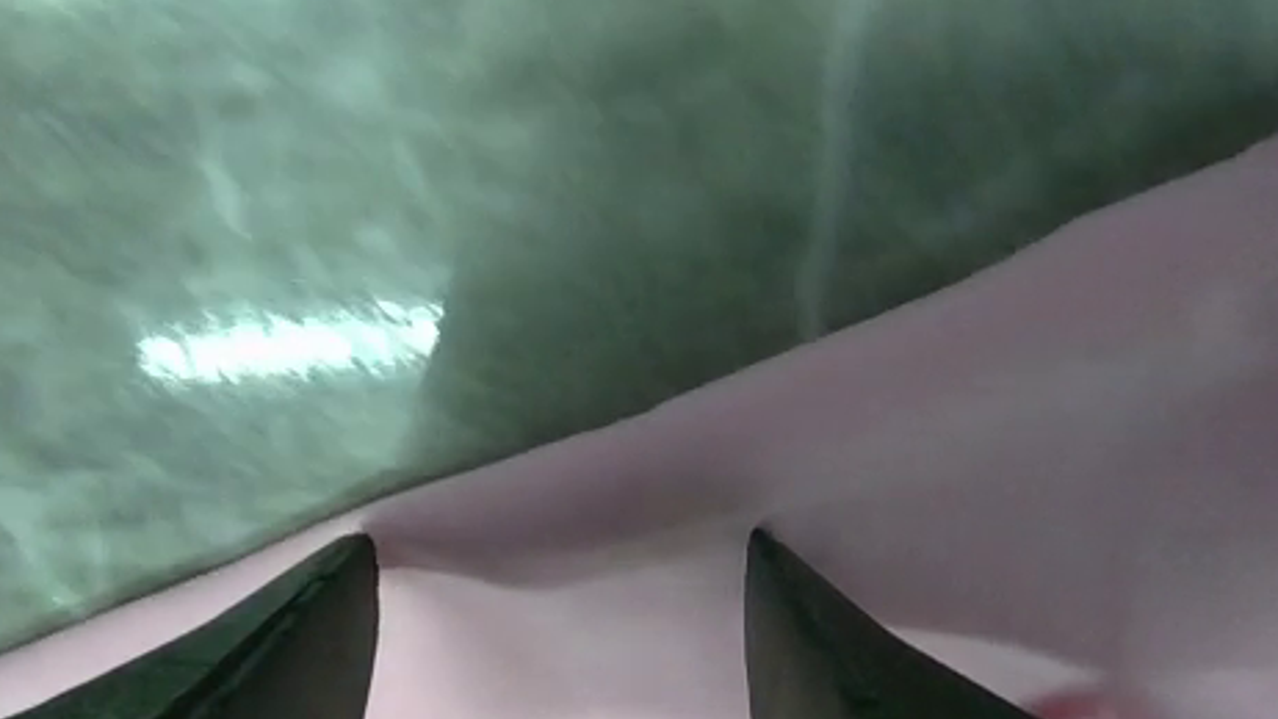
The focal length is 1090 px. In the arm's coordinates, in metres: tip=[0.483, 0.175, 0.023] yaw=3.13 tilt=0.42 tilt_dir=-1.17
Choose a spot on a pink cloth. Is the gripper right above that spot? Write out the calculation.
Pink cloth: at (1141, 471)
Spot straight below the gripper: (560, 547)
Offset right in the image ~ 0.072 m
Offset up in the image ~ 0.020 m
Image right, in the arm's axes = (cos(yaw), sin(yaw)) = (cos(3.13), sin(3.13)) = (-1.000, 0.012)
Image up, in the arm's axes = (-sin(yaw), cos(yaw)) = (-0.012, -1.000)
Move = offset right * image right + offset up * image up = 0.072 * (-1.000, 0.012) + 0.020 * (-0.012, -1.000) = (-0.072, -0.019) m
New position = tip + move = (0.483, 0.175) + (-0.072, -0.019) = (0.411, 0.156) m
Length of the move = sqrt((-0.072)**2 + (-0.019)**2) = 0.074 m
Lined up (within 0.02 m)? 0.074 >= 0.02, so no
